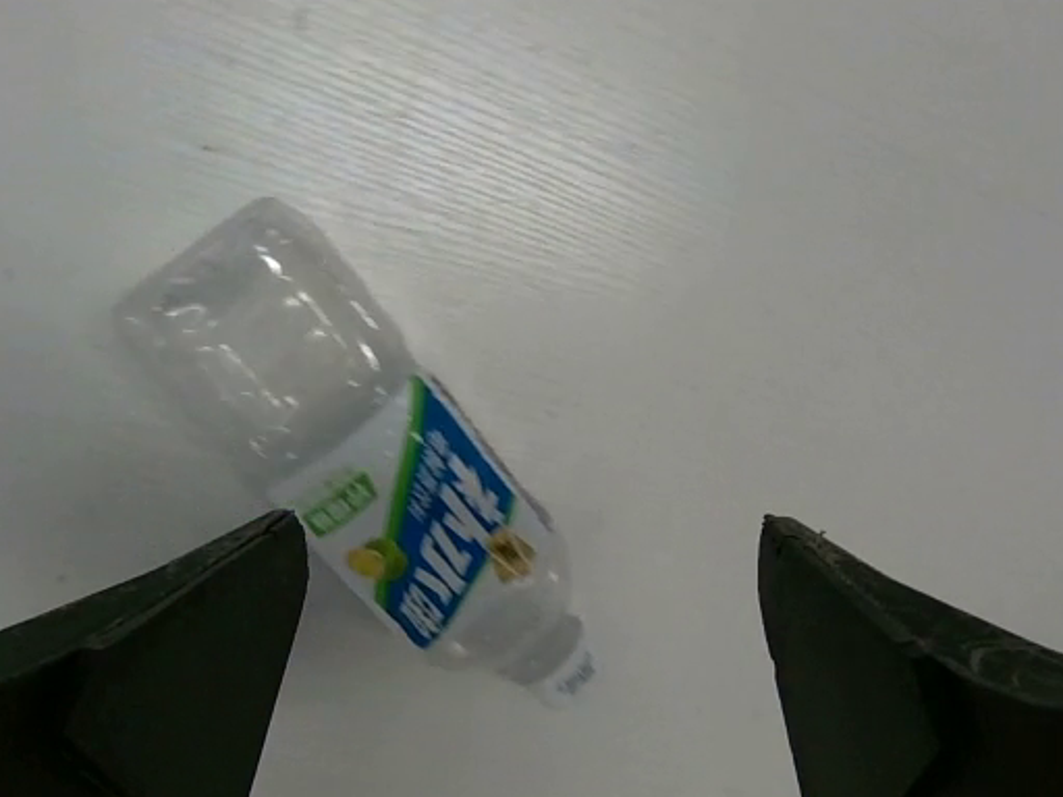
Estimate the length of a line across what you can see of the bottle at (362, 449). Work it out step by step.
Actual size: about 19.1 cm
Edges: (190, 249), (573, 696)
Size in pixels = sqrt((573 - 190)^2 + (696 - 249)^2) = 589 px
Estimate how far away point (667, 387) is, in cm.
32.5
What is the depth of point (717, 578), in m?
0.349
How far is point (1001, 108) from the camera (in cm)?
33.8
